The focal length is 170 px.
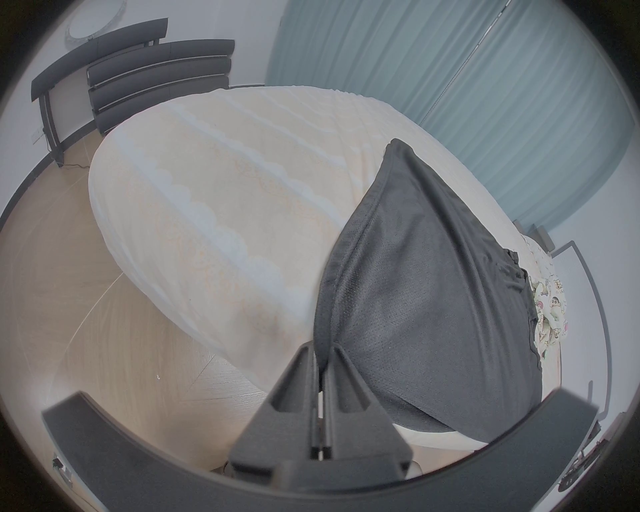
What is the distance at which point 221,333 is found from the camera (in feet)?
0.301

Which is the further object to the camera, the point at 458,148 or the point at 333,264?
the point at 458,148

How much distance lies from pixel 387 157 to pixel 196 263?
289mm

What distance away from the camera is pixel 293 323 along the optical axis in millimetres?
95

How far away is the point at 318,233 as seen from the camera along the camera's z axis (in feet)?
0.411

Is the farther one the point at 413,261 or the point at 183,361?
the point at 183,361

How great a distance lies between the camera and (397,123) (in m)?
0.550

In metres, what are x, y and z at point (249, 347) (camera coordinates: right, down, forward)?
(-0.041, 0.055, 0.093)

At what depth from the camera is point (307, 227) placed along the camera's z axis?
12.4 centimetres

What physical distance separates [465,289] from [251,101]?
0.398 metres

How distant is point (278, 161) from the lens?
0.150 metres

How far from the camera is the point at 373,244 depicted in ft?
0.437

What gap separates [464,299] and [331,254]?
0.163m

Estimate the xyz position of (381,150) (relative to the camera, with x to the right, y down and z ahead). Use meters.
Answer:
(0.110, -0.187, 0.267)

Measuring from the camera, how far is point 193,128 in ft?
0.441

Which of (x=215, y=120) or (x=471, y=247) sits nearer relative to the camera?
(x=215, y=120)

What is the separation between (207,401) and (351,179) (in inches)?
22.65

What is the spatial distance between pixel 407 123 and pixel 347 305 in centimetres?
103.3

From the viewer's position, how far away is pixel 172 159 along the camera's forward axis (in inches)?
4.30

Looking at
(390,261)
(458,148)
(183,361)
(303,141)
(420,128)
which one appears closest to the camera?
(390,261)

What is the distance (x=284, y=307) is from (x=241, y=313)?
25 millimetres

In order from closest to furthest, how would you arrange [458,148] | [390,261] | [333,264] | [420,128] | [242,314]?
[242,314], [333,264], [390,261], [420,128], [458,148]

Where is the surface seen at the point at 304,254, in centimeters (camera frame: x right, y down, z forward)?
(-1.0, -0.1, 11.3)
